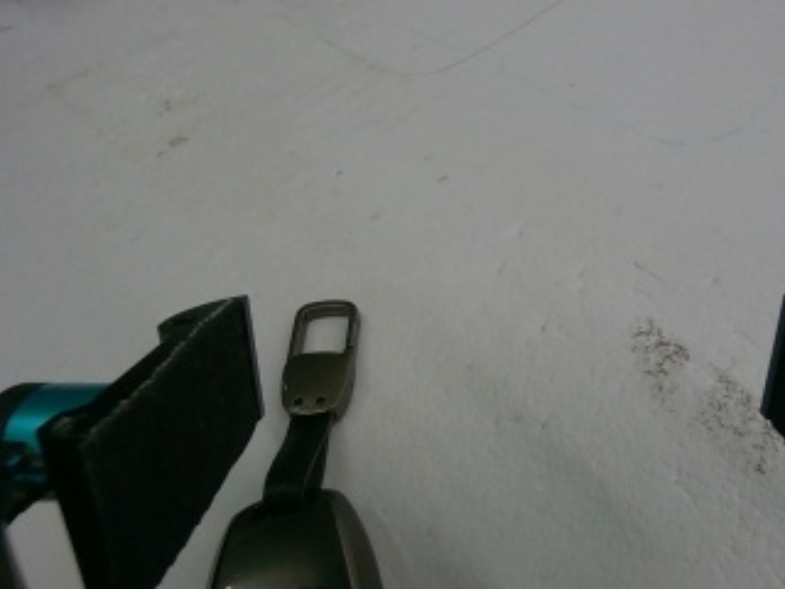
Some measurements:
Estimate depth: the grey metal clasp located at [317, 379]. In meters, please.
0.158 m
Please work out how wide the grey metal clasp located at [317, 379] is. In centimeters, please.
2.0 cm
